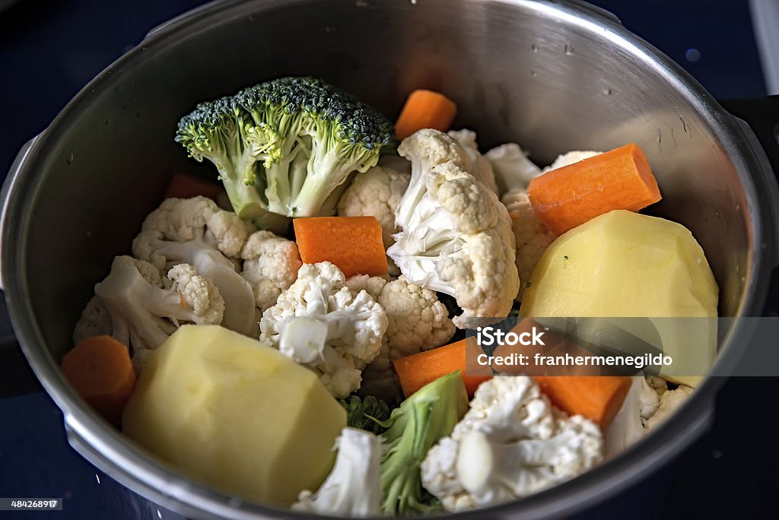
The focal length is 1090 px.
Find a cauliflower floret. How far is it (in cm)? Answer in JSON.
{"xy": [454, 232], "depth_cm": 39.6}
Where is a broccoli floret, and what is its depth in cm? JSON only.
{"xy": [285, 144], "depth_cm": 42.2}
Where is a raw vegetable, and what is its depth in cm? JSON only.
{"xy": [234, 416], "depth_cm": 34.5}
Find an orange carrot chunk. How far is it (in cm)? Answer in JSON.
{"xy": [592, 188], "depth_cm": 42.2}
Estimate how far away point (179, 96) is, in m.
0.445
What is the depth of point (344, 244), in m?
0.415
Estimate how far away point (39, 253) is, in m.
0.385
